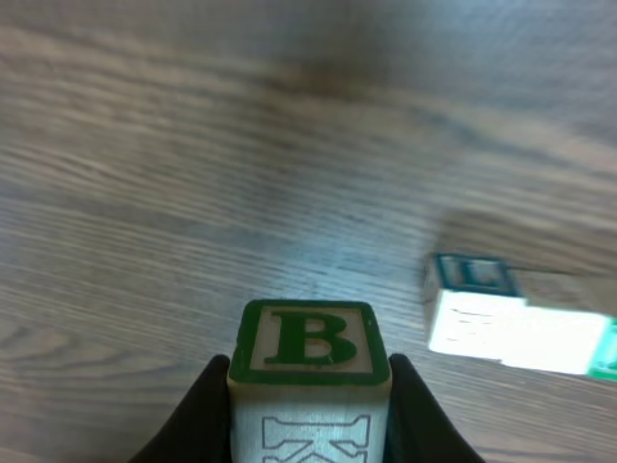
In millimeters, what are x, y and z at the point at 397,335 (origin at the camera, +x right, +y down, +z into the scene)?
(44, 51, 205)

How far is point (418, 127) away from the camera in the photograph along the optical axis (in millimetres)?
161

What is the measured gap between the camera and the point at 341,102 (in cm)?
16.1

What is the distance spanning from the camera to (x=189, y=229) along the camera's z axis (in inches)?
7.64

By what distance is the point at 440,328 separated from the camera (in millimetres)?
164

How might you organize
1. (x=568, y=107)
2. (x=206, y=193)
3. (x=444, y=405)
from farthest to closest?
(x=444, y=405)
(x=206, y=193)
(x=568, y=107)

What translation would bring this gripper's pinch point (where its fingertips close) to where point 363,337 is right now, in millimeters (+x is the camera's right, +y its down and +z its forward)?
(14, -11, -5)

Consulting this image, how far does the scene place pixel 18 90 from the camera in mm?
175

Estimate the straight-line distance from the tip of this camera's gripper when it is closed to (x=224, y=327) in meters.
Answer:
0.130

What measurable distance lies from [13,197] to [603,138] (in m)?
0.256

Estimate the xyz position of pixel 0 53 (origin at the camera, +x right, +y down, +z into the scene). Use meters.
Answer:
(-0.127, -0.073, 0.169)

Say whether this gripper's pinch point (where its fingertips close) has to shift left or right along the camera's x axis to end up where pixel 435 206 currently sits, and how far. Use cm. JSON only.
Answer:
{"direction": "right", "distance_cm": 5.5}

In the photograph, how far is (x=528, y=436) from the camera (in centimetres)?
22.3

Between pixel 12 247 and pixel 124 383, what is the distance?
0.100 metres

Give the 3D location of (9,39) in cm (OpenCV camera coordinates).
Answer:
(-12.1, -7.8, 16.6)

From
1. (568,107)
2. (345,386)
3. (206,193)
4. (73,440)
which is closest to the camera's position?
(345,386)

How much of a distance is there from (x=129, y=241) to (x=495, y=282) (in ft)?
0.541

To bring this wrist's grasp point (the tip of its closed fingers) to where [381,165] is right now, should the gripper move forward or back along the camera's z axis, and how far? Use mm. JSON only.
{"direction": "forward", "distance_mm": 74}

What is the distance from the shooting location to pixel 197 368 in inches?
9.18

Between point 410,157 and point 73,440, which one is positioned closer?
point 410,157

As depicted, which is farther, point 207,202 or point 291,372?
point 207,202

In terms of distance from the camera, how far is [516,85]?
0.493 ft

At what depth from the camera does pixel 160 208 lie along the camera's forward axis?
191 mm

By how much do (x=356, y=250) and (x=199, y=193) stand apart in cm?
7.4

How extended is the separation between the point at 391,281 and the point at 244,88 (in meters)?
0.105

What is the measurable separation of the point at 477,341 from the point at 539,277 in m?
0.041

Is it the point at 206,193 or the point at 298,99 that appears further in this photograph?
the point at 206,193
